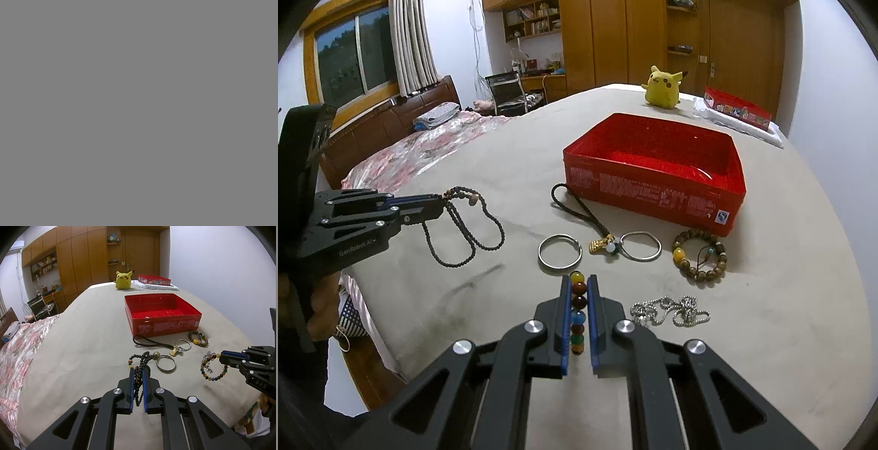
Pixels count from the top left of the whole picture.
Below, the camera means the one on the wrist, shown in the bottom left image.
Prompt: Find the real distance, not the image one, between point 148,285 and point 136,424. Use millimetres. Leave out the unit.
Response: 863

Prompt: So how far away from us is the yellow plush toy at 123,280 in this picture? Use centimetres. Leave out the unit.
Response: 70.4

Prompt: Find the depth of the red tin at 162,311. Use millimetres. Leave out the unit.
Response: 451

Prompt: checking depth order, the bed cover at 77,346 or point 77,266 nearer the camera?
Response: bed cover at 77,346

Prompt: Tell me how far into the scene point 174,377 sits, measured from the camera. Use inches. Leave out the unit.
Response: 8.6

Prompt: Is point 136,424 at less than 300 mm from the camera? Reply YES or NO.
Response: YES.

